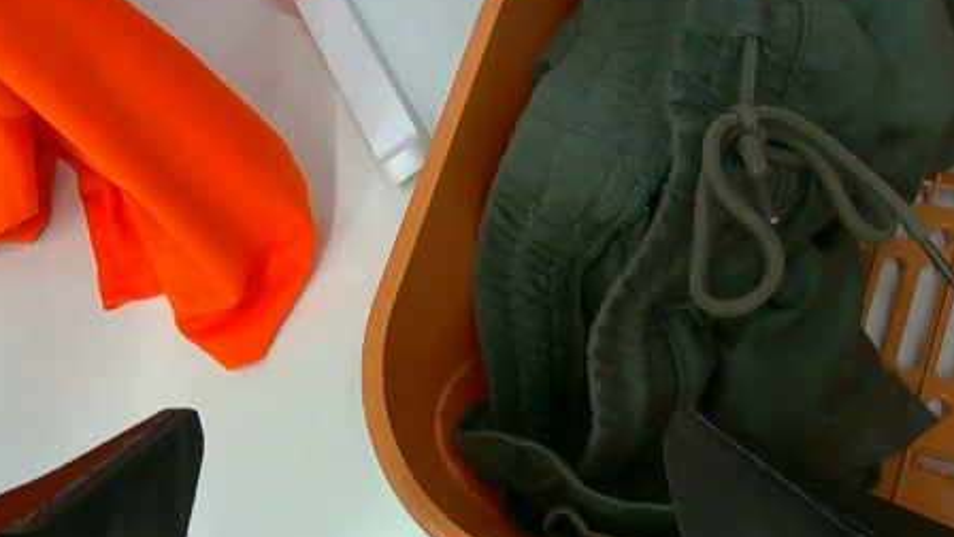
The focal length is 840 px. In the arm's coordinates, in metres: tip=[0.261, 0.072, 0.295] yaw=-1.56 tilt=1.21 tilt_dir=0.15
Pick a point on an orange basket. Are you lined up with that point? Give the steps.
Orange basket: at (412, 333)
Going straight down, the gripper lands at: (577, 500)
Gap right in the image ≈ -0.055 m
Gap up in the image ≈ 0.061 m
Image right, in the arm's axes = (cos(yaw), sin(yaw)) = (cos(-1.56), sin(-1.56)) = (0.011, -1.000)
Image up, in the arm's axes = (-sin(yaw), cos(yaw)) = (1.000, 0.011)
Move = gap right × image right + gap up × image up = -0.055 × (0.011, -1.000) + 0.061 × (1.000, 0.011) = (0.060, 0.056) m
New position = tip + move = (0.261, 0.072) + (0.060, 0.056) = (0.321, 0.128) m
Length of the move = √(0.060² + 0.056²) = 0.082 m
Lined up (within 0.02 m)? 0.082 ≥ 0.02, so no
